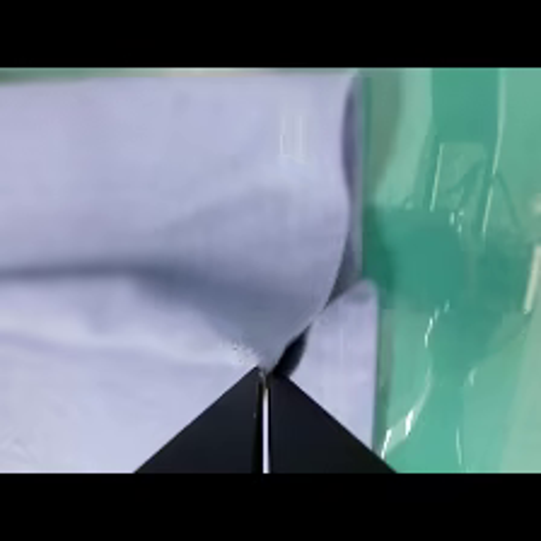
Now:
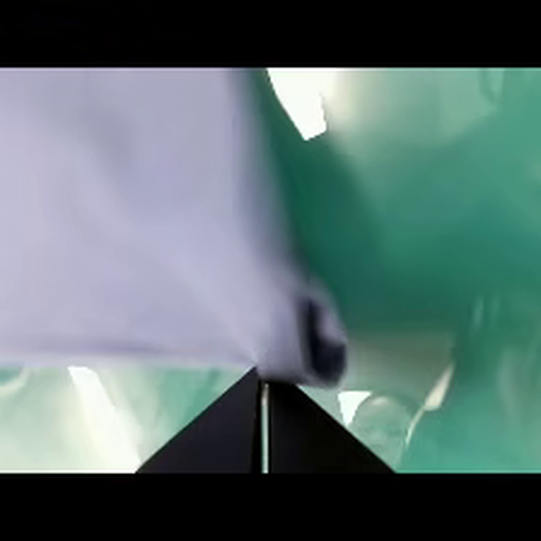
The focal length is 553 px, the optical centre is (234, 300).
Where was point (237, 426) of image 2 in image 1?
on the gripper
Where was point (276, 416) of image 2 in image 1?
on the gripper
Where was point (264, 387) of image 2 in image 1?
on the gripper
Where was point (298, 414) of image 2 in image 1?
on the gripper
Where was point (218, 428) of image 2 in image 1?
on the gripper
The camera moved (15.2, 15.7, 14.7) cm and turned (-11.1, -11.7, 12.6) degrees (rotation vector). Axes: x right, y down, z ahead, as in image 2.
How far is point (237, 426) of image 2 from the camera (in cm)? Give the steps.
Match in image 1: it moves with the camera, so can't triangulate
Depth ≈ 12.3 cm
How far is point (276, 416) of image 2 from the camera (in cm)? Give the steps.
Match in image 1: it moves with the camera, so can't triangulate
Depth ≈ 13.2 cm
